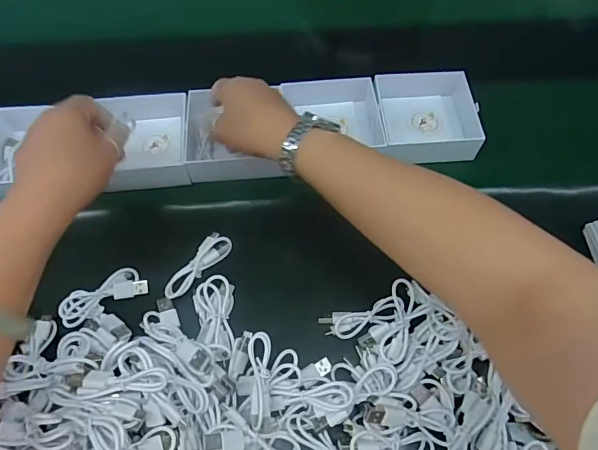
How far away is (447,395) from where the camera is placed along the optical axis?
1.123 feet

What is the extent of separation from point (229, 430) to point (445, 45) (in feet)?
2.569

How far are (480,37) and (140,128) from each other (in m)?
0.668

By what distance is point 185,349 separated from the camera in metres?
0.334

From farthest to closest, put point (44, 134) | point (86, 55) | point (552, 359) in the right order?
point (86, 55) > point (44, 134) > point (552, 359)

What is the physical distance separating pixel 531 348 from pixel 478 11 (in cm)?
71.8

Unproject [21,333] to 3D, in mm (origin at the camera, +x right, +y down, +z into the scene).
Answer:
(-170, 66, 268)

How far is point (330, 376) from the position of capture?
0.360 m

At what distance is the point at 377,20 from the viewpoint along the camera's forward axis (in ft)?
2.612

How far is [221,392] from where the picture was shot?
335mm

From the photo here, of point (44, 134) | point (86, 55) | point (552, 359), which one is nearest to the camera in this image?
point (552, 359)

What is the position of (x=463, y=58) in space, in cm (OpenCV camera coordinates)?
(32.0, -32.3, 86.4)

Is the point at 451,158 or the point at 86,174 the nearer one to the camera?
the point at 86,174

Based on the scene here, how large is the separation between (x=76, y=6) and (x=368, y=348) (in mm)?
976

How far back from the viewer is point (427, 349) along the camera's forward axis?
13.85 inches

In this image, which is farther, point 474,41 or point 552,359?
point 474,41

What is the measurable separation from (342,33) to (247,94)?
54.5 cm

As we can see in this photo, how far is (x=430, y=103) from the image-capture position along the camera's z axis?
0.512 meters

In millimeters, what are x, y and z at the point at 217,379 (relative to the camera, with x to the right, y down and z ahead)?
(-63, 118, 336)

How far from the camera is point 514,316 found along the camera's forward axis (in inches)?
9.97

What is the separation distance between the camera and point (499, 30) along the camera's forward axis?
32.54 inches

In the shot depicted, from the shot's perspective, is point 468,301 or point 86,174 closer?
point 468,301

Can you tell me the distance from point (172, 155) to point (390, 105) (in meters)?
0.252
